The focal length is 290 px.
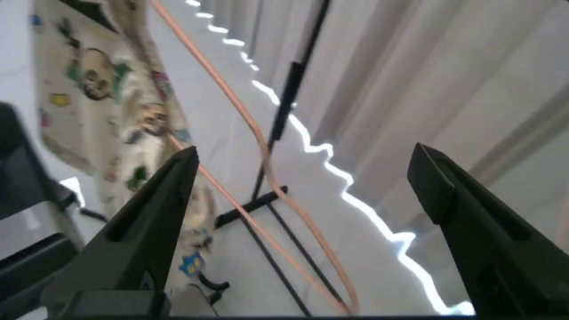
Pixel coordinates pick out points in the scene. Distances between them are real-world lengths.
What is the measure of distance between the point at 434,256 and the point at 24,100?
78.16 inches

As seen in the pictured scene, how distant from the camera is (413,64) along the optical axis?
96.1cm

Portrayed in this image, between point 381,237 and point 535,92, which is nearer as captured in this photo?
point 535,92

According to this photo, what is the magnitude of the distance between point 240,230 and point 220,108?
756mm

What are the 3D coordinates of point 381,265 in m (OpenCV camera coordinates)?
(0.443, 0.473, 1.274)

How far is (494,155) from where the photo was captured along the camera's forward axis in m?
0.842

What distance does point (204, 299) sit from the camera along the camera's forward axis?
101.6 centimetres

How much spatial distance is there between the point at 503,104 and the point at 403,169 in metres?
0.414

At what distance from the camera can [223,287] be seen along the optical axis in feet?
3.540

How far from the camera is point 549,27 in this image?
662 millimetres

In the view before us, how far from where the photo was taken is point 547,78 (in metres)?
0.694

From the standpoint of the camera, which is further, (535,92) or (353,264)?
(353,264)

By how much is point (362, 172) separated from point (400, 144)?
9.05 inches

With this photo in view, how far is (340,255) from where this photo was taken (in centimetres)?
127.3

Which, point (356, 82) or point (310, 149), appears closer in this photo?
point (356, 82)

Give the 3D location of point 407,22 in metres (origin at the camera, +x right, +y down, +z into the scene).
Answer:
(0.413, -0.451, 0.942)

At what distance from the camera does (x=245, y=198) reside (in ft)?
4.427

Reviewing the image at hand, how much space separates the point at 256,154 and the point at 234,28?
1.045 m

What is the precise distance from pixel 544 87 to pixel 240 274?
1122mm

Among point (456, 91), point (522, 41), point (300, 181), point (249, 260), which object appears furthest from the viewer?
point (300, 181)

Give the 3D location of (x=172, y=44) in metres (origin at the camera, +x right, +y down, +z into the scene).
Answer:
(-0.735, -0.768, 1.922)

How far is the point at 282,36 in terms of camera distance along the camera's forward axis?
4.720 ft

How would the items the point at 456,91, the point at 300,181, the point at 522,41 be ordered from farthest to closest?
the point at 300,181, the point at 456,91, the point at 522,41
